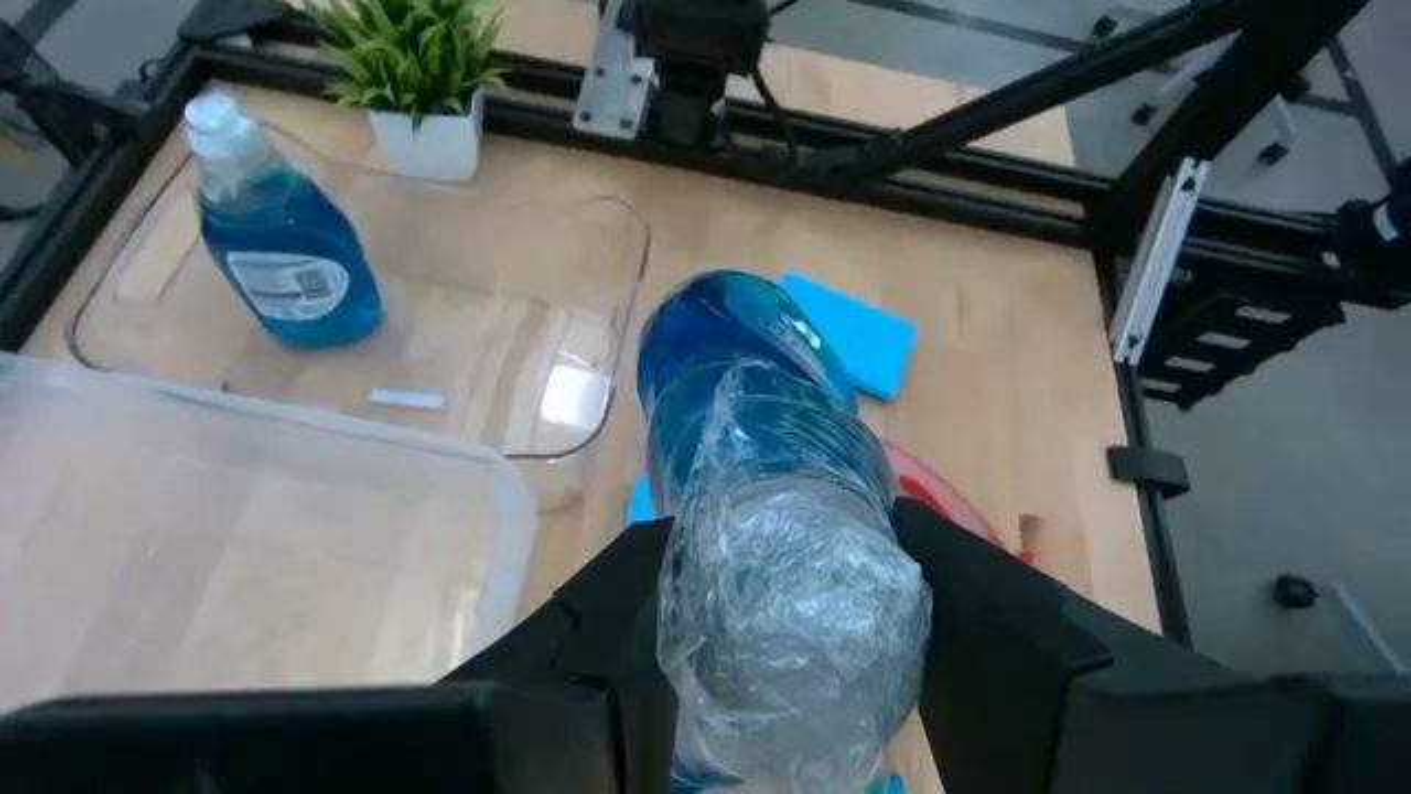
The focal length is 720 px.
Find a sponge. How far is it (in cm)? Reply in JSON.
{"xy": [865, 331], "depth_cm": 50.6}
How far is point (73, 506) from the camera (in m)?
0.39
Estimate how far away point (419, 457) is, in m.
0.29
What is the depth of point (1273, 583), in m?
1.45
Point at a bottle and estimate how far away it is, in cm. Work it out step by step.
Pixel: (281, 239)
Edges: (218, 264), (319, 188)
Size in pixels = √((319 − 218)² + (264 − 188)²) = 126 px
True size ≈ 6.8 cm
Depth = focal length × true size / size in pixels = 720 × 6.8 / 126 = 38.9 cm
